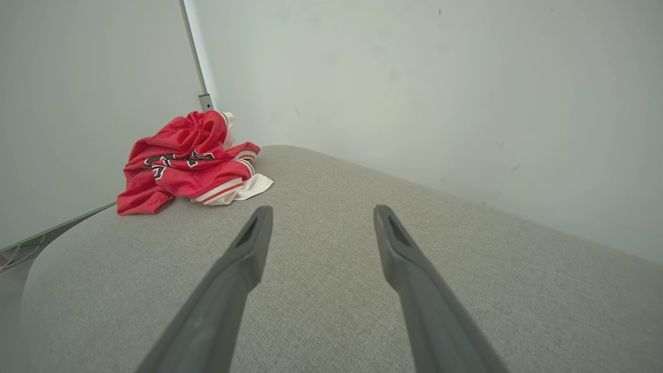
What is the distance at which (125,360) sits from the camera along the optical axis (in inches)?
7.60

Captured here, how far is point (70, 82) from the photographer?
27.63 inches

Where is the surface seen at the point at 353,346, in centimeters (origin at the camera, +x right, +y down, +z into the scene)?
(1.7, 11.6, 18.1)

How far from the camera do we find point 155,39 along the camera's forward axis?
0.82 metres

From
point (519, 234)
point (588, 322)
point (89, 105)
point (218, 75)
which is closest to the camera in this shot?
point (588, 322)

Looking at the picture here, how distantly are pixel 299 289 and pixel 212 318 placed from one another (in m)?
0.17

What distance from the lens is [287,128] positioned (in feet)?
2.67

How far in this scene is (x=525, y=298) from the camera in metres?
0.20

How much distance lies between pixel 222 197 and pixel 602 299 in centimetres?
40.5

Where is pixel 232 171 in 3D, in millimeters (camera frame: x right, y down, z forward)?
(-133, -19, 346)

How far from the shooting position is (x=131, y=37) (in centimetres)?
77.7

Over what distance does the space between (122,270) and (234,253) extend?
0.927ft

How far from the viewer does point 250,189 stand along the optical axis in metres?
0.37

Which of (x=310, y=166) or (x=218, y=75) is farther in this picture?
(x=218, y=75)

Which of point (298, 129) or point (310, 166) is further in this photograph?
point (298, 129)

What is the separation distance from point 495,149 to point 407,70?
0.22m

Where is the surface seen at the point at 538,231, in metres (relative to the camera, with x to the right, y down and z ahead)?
(0.244, 0.054, 0.291)

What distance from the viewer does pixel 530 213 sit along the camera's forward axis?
1.453 feet

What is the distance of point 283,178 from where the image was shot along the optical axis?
1.334ft

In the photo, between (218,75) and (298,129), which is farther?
(218,75)

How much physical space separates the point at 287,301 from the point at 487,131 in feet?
1.41

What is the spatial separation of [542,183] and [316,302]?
1.410 feet

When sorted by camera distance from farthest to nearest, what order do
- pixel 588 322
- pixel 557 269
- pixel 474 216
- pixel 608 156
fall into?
pixel 608 156, pixel 474 216, pixel 557 269, pixel 588 322
